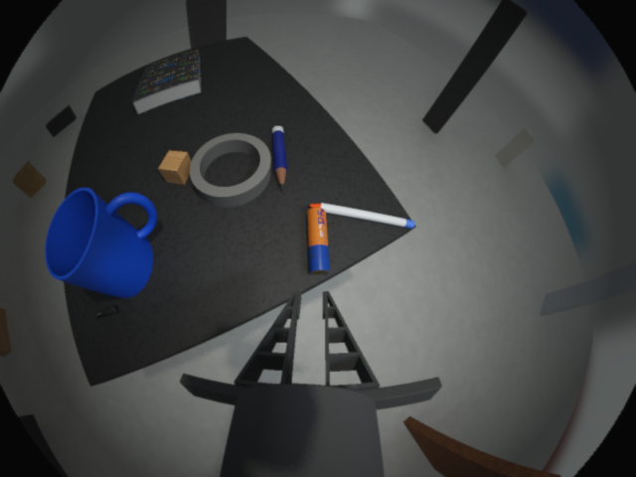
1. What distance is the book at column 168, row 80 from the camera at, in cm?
around 26.7 centimeters
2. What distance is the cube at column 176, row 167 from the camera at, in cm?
around 21.2 centimeters
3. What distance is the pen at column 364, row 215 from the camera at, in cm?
around 25.8 centimeters
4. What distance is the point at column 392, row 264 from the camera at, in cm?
around 105.4 centimeters
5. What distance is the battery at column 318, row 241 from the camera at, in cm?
around 22.2 centimeters
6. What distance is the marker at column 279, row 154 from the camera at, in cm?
around 25.9 centimeters
